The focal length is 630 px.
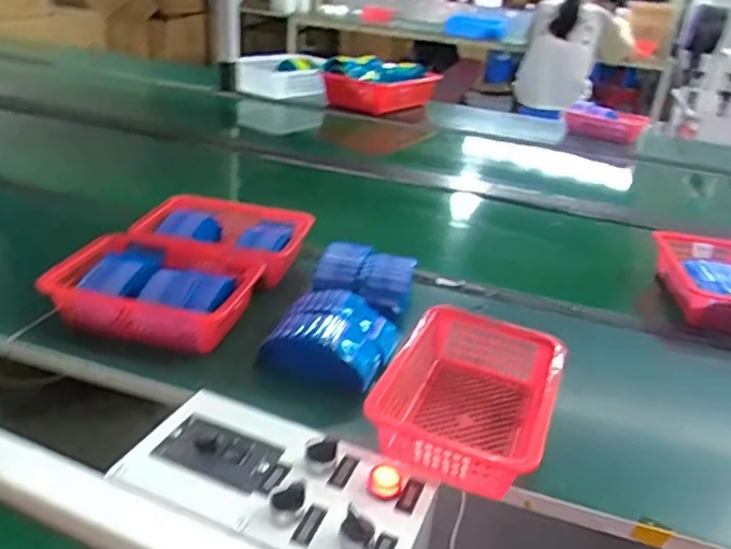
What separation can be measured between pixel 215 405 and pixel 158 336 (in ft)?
0.483

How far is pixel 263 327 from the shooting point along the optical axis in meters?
0.865

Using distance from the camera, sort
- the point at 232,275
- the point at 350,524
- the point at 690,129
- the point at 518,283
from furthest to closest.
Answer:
1. the point at 690,129
2. the point at 518,283
3. the point at 232,275
4. the point at 350,524

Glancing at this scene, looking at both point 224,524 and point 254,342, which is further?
point 254,342

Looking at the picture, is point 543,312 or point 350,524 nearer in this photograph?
point 350,524

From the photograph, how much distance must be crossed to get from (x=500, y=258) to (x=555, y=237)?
146 mm

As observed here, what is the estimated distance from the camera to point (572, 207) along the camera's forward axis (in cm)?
132.9

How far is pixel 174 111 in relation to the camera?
80.16 inches

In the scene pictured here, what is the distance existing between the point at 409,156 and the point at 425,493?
1.515 meters

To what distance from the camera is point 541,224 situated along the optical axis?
1311mm

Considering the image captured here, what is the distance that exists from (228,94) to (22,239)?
884 millimetres

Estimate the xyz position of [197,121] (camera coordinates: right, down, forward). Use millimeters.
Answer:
(-546, -497, 2050)

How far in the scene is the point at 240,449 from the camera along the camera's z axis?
555 mm

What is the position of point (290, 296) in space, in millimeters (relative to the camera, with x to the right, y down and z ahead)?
(-106, 31, 900)

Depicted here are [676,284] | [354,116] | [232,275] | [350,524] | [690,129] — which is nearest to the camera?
[350,524]

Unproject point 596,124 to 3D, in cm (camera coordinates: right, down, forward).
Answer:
(69.5, -45.2, 190.4)

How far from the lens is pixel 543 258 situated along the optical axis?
1.380 m

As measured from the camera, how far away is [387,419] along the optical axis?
0.559 m

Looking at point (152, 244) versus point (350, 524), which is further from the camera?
point (152, 244)

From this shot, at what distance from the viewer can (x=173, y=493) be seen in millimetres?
507

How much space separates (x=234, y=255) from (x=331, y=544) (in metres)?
0.451

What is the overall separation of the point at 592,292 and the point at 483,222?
12.85 inches

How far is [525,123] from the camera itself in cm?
207.1
